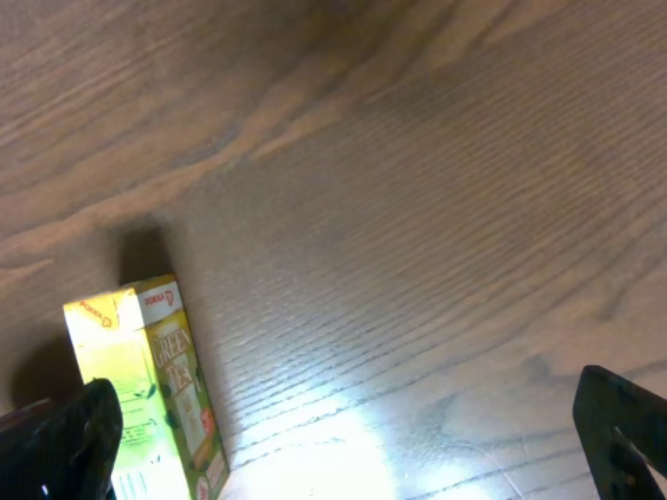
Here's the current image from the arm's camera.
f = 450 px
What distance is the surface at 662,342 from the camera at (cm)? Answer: 26.6 centimeters
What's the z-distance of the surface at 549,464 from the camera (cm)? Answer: 27.4 centimeters
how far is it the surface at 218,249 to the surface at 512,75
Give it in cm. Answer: 20.1 centimeters
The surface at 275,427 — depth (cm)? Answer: 27.9 centimeters
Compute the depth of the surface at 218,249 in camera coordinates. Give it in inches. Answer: 10.8 inches
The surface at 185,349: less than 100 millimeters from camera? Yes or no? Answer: No
